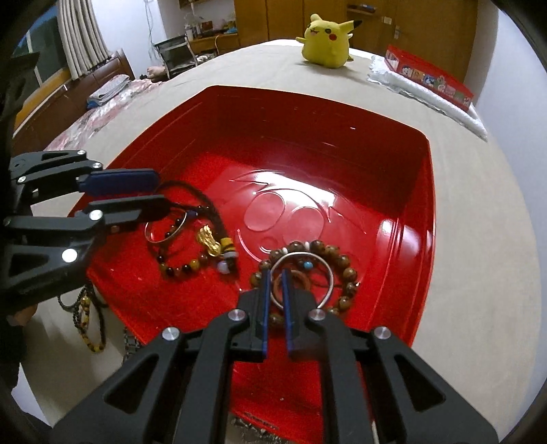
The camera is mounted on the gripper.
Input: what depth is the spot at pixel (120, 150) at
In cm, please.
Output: ~26.9 cm
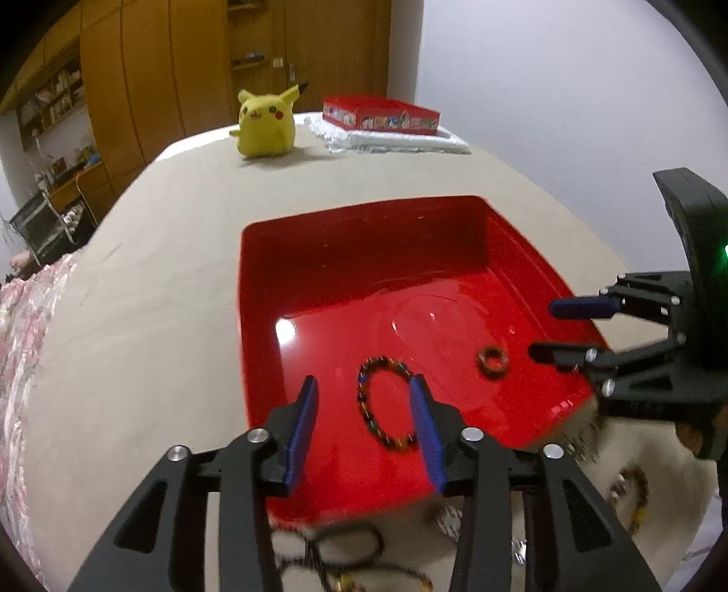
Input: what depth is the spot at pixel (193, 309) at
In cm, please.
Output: ~24.3 cm
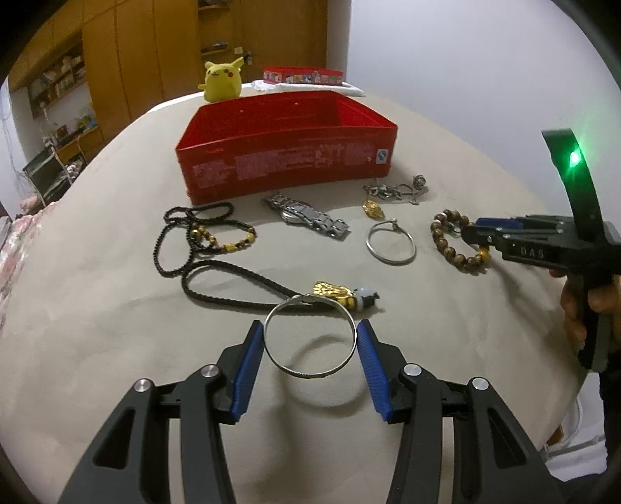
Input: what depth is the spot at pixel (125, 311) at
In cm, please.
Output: ~14.6 cm
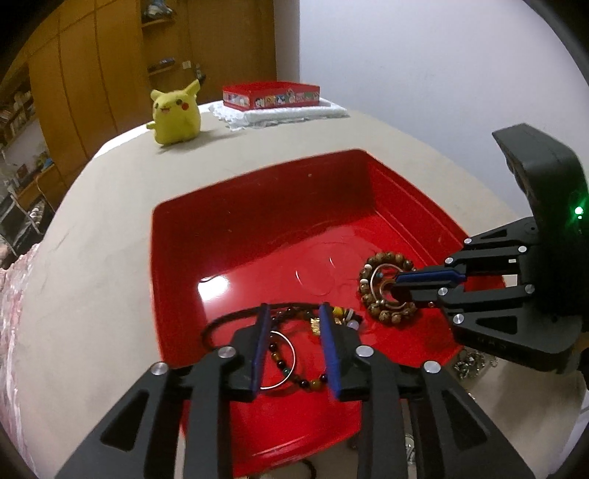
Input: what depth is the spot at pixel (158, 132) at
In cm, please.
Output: ~42.1 cm
